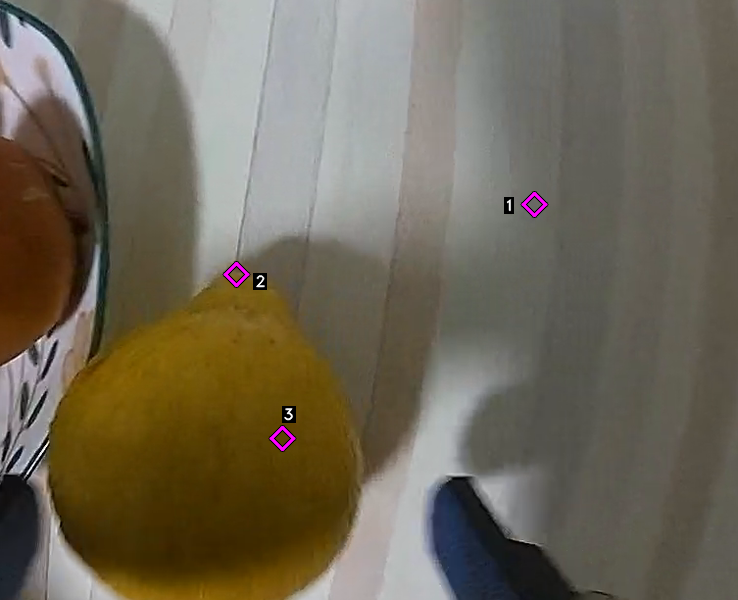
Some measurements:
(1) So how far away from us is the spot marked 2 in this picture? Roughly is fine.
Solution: 14 cm.
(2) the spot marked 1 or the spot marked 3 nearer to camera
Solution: The spot marked 3.
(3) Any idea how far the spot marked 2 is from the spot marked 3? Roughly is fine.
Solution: 6 cm.
